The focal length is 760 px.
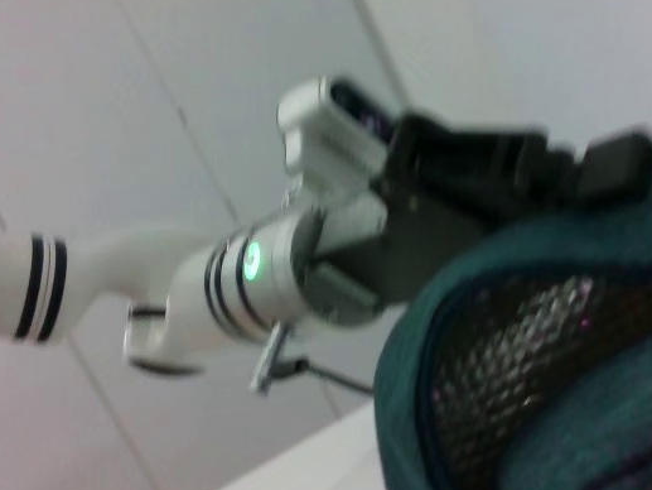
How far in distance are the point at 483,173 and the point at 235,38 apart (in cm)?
113.3

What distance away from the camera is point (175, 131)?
132.9cm

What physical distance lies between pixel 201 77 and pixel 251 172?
181mm

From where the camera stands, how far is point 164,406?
56.23 inches

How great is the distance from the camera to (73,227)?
4.398 ft

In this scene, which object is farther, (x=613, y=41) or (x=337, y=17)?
(x=337, y=17)

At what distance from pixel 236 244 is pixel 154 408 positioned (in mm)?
1126

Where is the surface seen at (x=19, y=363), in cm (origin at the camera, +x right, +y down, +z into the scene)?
(-54.3, 21.0, 139.3)

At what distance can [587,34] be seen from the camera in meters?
0.71

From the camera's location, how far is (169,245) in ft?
1.49

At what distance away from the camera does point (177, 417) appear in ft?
4.71

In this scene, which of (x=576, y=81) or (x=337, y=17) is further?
(x=337, y=17)

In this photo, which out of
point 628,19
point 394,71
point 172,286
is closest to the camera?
point 172,286

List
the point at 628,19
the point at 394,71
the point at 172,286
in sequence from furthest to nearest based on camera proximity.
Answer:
the point at 394,71, the point at 628,19, the point at 172,286

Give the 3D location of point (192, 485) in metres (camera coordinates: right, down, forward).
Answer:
(-0.251, 0.454, 1.461)

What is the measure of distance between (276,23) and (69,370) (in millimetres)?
717

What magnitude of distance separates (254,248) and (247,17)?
1023 millimetres

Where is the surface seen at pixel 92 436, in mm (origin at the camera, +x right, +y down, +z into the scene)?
(-427, 351, 1431)

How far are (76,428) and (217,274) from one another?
3.806 ft

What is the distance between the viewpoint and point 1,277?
418 millimetres

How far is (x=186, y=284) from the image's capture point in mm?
416

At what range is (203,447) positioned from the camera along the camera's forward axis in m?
1.45
